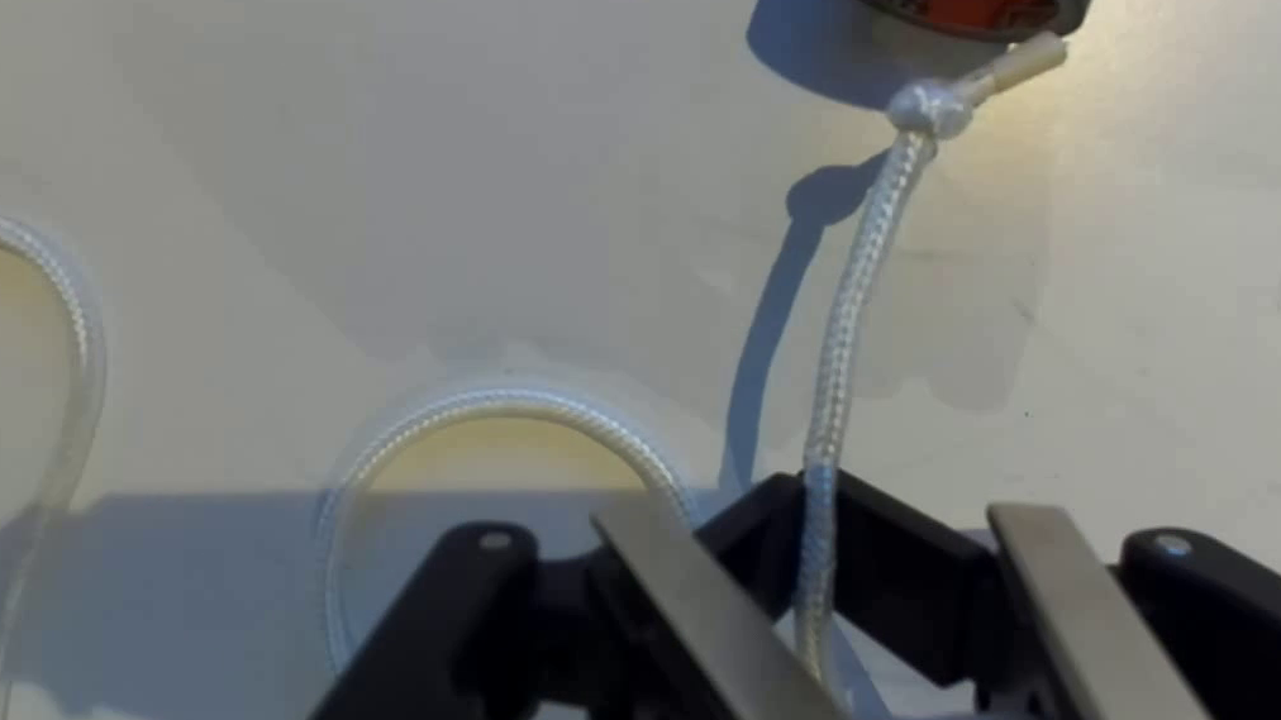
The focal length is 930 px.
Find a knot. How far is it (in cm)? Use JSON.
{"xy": [929, 109], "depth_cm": 15.6}
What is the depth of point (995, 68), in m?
0.16
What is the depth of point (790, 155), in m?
0.18
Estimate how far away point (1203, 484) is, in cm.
17.8
